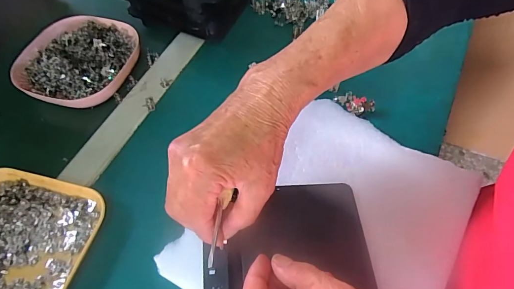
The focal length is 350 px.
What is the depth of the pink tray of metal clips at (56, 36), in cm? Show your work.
Endpoints: (13, 62), (137, 61)
Actual size ≈ 14.8 cm
Size in pixels = √((137 - 13)² + (62 - 61)²) = 124 px
Depth = focal length · actual size / size in pixels = 350 · 14.8 / 124 = 41.8 cm
